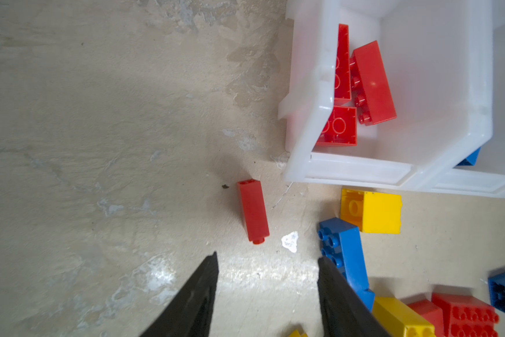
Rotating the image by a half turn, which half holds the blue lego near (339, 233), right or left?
left

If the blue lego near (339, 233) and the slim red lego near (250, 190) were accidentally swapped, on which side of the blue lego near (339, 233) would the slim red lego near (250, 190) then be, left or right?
right

